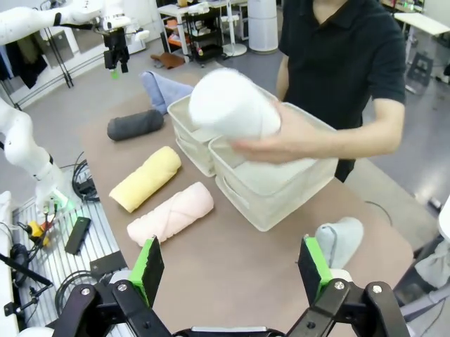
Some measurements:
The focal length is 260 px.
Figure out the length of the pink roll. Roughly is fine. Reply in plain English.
The longest measurement of the pink roll is around 215 mm.

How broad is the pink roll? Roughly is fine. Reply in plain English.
The real-world width of the pink roll is close to 76 mm.

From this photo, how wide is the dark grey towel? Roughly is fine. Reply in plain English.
Edge to edge, the dark grey towel spans 76 mm.

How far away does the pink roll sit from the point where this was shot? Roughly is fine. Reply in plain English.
The distance between the lens and the pink roll is 604 mm.

